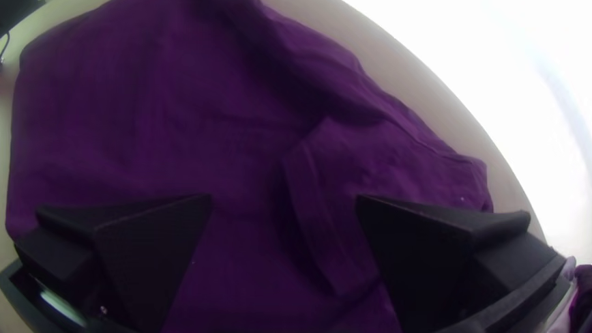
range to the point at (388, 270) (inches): 3.2
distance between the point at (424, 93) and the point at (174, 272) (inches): 12.5
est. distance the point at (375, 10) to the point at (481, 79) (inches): 9.6
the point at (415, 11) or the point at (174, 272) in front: point at (174, 272)
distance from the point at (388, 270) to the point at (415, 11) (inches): 17.2
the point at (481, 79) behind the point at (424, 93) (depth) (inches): 1.8
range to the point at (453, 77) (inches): 12.6
